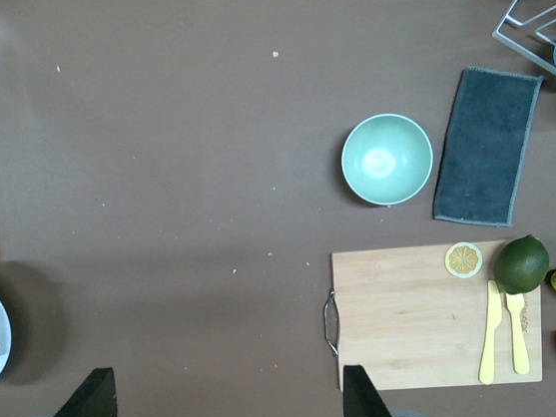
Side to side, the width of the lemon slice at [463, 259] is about 59 millimeters.
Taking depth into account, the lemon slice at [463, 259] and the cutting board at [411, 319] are 126 millimeters apart.
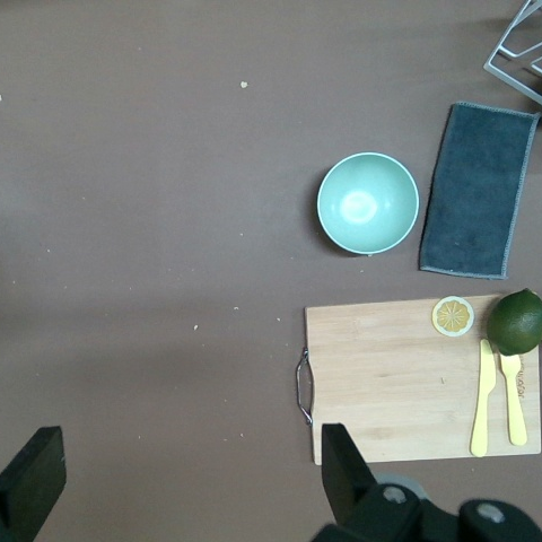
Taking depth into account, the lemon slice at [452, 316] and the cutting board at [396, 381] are 121 millimeters apart.
